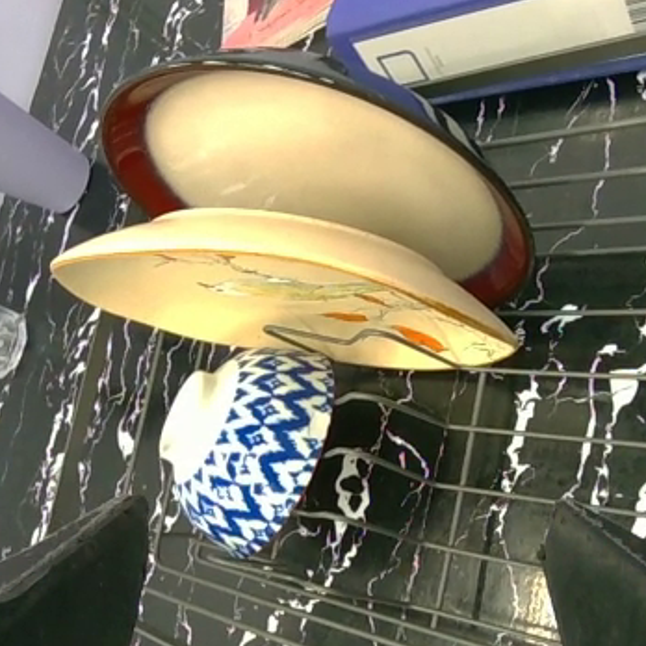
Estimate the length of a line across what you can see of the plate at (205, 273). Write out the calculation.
Physical size ≈ 16.2 cm
Opposite edges: (65, 252), (493, 314)
Apparent size = √((493 − 65)² + (314 − 252)²) = 432 px
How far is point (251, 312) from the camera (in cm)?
36.5
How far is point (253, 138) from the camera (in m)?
0.30
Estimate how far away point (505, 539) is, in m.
0.36
